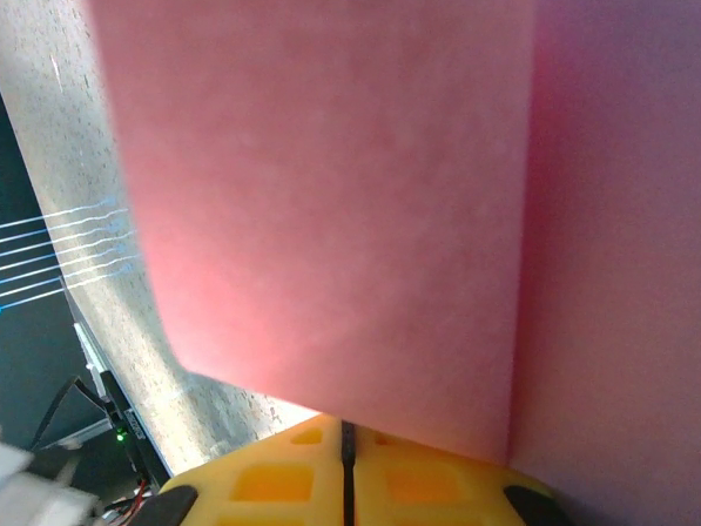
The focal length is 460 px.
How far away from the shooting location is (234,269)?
0.078 m

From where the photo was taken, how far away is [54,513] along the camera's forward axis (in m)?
0.117

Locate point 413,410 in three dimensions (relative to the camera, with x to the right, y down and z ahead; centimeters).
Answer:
(1.0, 2.3, 7.3)

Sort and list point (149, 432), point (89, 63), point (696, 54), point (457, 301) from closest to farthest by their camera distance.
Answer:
point (696, 54)
point (457, 301)
point (89, 63)
point (149, 432)

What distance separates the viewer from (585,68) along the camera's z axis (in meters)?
0.043

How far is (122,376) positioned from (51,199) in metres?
0.177

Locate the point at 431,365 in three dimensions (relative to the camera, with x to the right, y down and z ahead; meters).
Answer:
(0.012, 0.015, 0.069)

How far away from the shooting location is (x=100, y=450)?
0.410 meters

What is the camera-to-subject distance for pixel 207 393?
0.194 meters

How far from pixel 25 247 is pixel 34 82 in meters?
0.381

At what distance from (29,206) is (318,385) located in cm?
63.5

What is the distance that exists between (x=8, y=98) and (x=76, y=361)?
0.419 metres

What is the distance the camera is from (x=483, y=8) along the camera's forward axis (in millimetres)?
48

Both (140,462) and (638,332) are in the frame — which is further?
(140,462)

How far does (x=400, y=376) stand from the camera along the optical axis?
72mm

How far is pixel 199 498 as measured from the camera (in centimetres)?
6.0

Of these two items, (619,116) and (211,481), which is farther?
(211,481)

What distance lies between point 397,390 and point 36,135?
401mm

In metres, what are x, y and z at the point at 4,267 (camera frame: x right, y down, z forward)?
(-0.447, 0.005, 0.580)

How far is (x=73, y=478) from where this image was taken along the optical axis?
129 millimetres

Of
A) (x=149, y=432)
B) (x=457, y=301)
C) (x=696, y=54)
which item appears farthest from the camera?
(x=149, y=432)

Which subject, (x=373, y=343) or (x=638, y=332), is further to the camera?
(x=373, y=343)

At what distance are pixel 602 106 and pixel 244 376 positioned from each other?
0.237 feet
